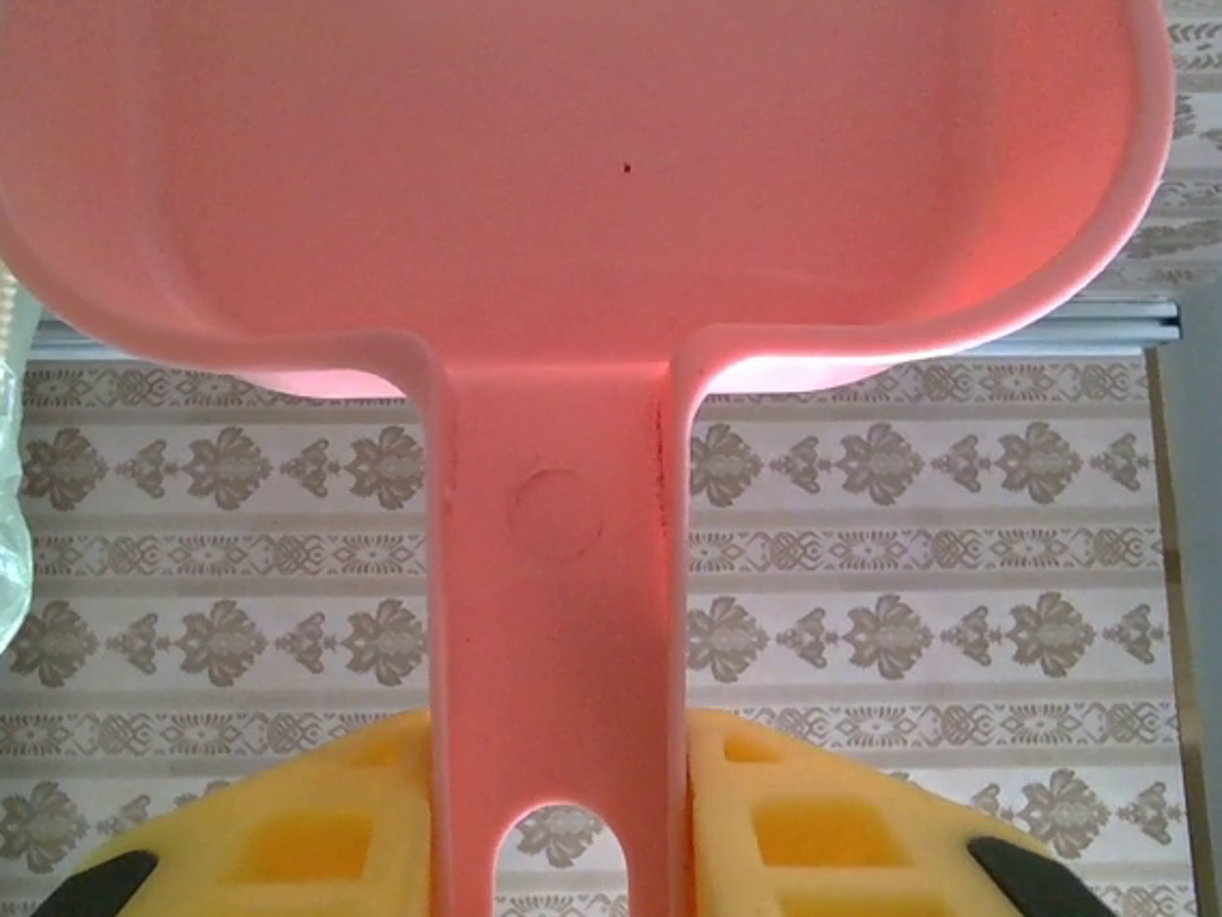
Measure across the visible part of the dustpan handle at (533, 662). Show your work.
Physical size ≈ 2.3 cm
Edge pixels: (433, 662), (683, 662)
Size in the image = 683 - 433 = 250 px
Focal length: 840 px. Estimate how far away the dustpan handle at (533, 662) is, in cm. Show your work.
Distance from the camera = focal length × physical size / size in the image = 840 × 2.3 / 250 = 7.7 cm
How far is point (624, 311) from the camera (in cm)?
11.8
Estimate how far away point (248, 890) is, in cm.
6.0
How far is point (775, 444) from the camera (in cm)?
69.6
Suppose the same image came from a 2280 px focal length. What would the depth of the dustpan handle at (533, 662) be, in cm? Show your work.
Distance from the camera = focal length × physical size / size in the image = 2280 × 2.3 / 250 = 21.0 cm
